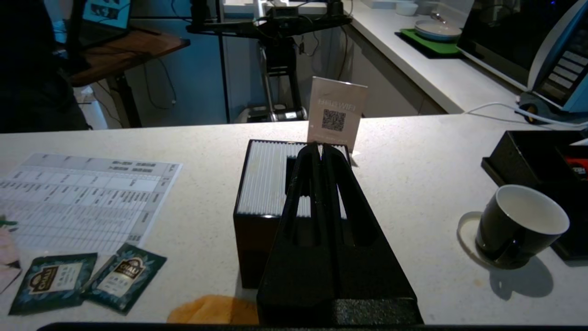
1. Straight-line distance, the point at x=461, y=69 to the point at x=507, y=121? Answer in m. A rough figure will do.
0.35 m
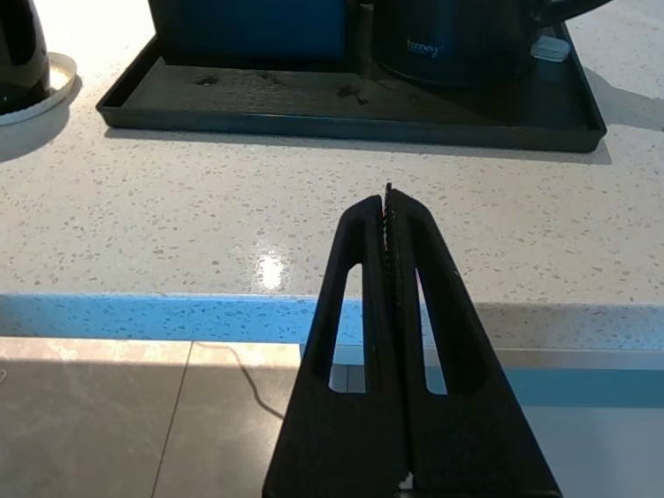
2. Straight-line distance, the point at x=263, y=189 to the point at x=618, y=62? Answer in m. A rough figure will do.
0.31 m
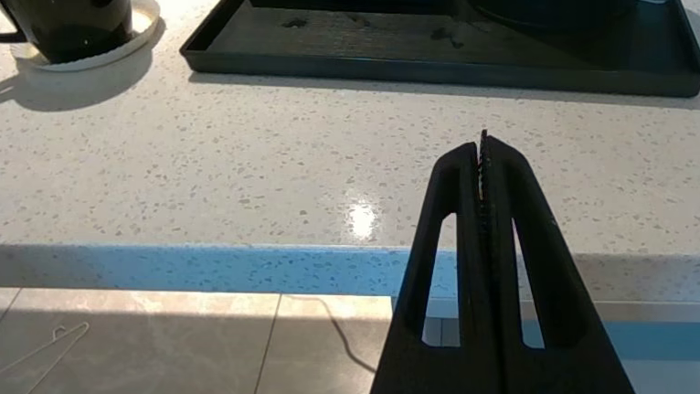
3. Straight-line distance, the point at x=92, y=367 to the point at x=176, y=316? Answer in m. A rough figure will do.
0.19 m
